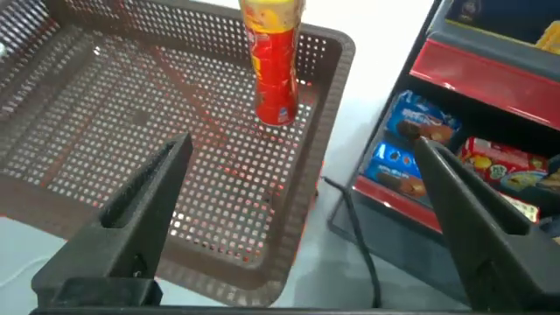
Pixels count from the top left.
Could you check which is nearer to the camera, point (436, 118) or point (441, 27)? point (441, 27)
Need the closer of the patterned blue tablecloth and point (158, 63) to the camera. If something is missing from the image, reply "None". None
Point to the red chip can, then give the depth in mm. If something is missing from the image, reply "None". (275, 74), 305mm
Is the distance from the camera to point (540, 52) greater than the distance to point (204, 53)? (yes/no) no
